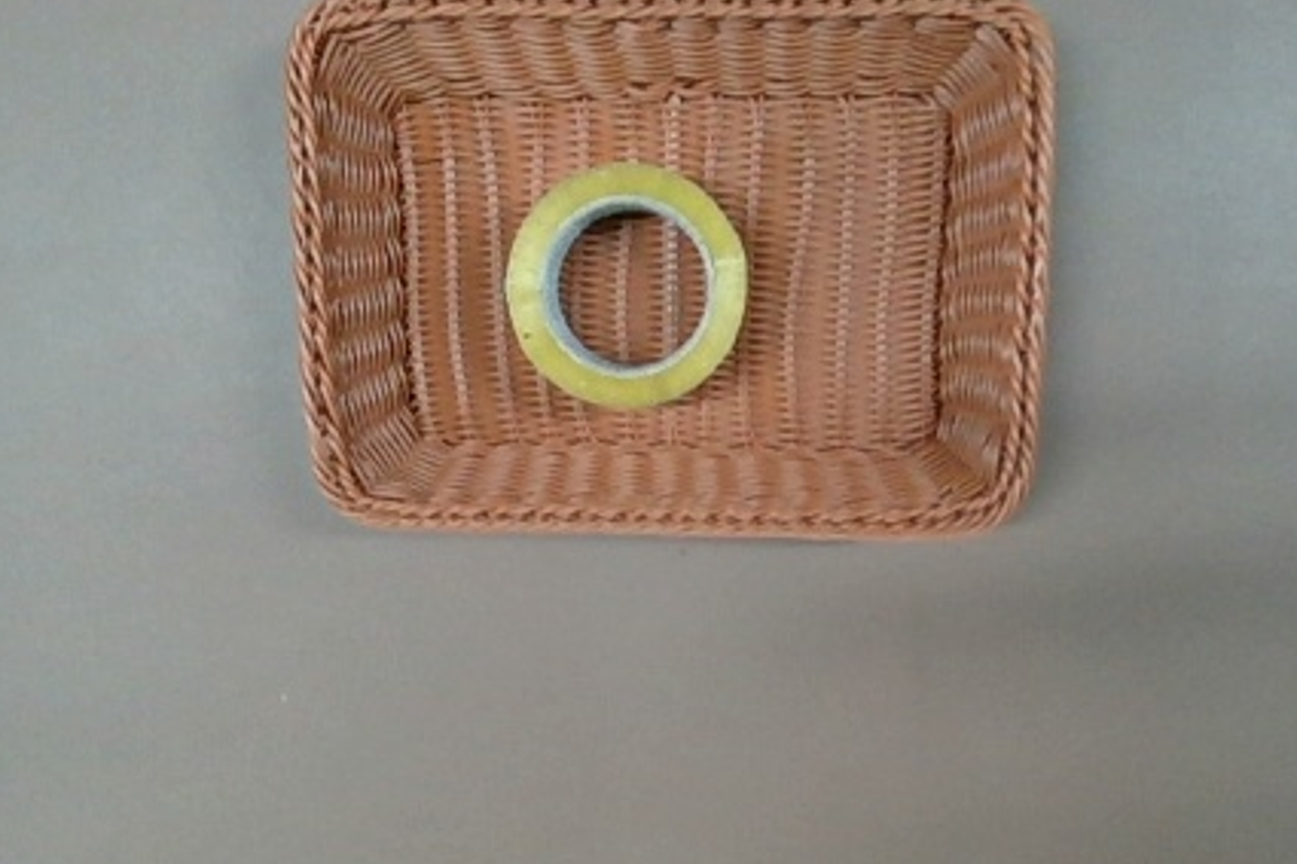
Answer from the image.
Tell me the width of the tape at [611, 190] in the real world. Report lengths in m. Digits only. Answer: 0.113
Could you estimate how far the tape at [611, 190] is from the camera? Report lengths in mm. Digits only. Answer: 550
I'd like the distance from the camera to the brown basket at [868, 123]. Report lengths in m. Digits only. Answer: 0.581
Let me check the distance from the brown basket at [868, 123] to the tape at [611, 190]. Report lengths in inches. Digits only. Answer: 5.3
